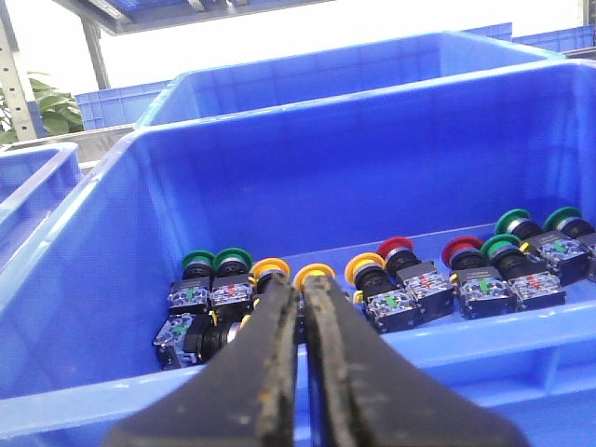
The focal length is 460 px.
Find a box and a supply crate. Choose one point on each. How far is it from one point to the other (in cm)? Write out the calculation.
Box: pixel (203, 93), depth ~ 69.9 cm
Supply crate: pixel (313, 181), depth ~ 44.0 cm
Difference across the image ~ 21.6 cm
Depth difference = 69.9 - 44.0 = 25.9 cm
Total distance = sqrt(difference across the image**2 + depth difference**2) = sqrt(21.6**2 + 25.9**2) = 33.7 cm
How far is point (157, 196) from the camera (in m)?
0.417
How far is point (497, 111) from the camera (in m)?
0.428
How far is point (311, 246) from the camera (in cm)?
47.1
